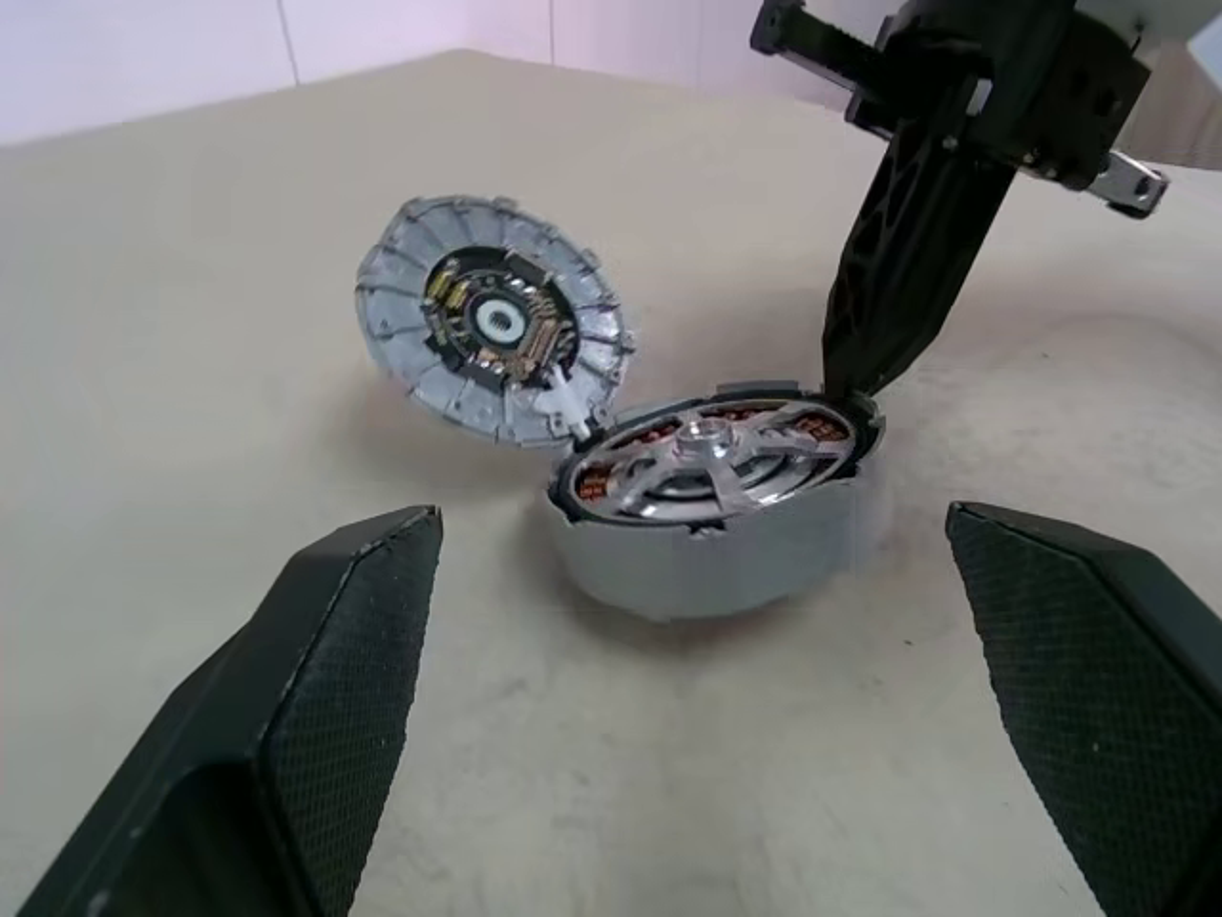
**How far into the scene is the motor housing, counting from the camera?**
About 0.168 m

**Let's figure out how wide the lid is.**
About 0.080 m

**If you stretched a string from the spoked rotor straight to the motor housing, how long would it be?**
About 0.034 m

